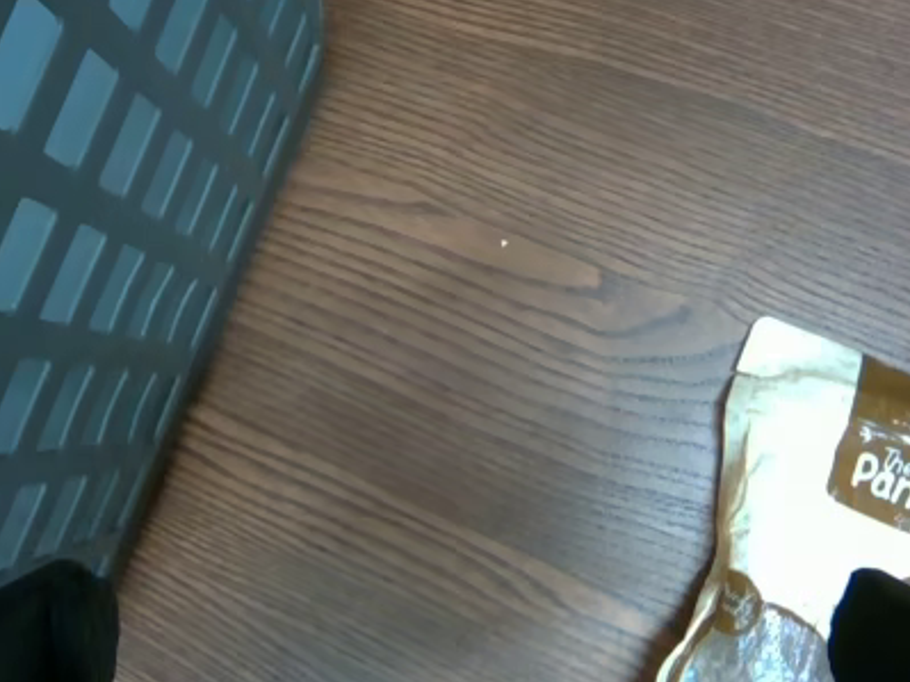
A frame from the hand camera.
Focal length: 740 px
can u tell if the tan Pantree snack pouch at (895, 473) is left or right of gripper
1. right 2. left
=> 1.
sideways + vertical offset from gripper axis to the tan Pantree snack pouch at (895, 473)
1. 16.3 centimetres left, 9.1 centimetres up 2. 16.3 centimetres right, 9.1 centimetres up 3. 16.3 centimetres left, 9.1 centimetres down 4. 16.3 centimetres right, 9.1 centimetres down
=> 4.
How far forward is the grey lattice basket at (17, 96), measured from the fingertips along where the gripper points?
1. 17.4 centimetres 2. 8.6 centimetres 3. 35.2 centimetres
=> 2.
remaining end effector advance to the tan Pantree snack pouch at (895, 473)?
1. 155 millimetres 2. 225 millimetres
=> 1.
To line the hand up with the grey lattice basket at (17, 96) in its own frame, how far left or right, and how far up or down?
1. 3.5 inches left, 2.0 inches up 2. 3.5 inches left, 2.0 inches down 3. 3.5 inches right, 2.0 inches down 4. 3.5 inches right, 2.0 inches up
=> 1.
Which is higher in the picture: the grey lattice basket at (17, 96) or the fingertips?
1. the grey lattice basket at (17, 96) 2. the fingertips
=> 1.
